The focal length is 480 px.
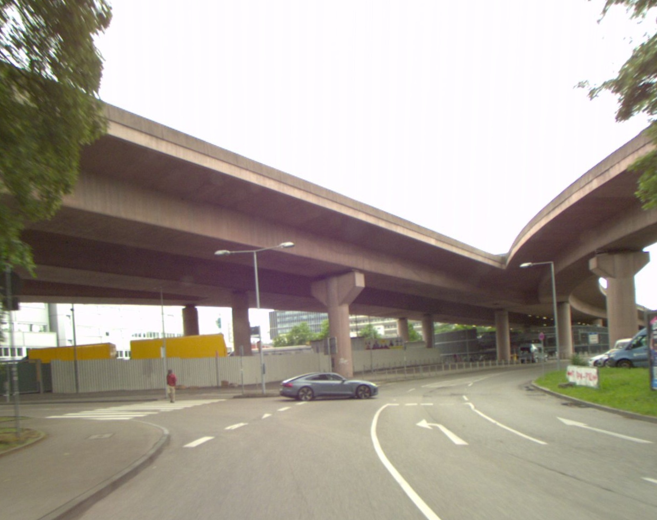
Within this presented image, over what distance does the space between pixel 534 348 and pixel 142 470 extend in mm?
67919

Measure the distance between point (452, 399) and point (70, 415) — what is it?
1597 cm

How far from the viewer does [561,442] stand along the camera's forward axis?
9558 mm

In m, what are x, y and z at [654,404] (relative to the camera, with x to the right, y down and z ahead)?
(9.07, 4.12, 14.26)

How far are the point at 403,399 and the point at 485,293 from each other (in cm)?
5296

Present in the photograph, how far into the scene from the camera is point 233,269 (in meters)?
52.1

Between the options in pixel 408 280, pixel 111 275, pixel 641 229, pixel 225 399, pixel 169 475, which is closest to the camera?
pixel 169 475

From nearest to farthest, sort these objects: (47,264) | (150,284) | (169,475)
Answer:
(169,475) → (47,264) → (150,284)

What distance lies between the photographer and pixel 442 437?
34.7 feet

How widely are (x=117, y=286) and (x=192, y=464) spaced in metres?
41.7

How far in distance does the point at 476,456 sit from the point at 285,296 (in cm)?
5379

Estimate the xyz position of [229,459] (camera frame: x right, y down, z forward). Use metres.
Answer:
(-1.88, 3.72, 8.45)

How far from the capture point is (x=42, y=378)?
31710mm

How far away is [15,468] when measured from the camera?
21.8 ft

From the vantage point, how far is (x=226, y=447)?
32.5ft

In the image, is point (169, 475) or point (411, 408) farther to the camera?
point (411, 408)

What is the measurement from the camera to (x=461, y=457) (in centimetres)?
819

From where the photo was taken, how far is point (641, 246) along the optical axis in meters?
44.2

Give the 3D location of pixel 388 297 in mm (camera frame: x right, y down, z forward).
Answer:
(8740, 5884, 76312)

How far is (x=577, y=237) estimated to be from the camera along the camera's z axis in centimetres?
4902

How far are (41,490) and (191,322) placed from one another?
53.6 meters

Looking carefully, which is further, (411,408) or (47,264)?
(47,264)

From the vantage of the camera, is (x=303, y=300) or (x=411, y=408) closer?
(x=411, y=408)
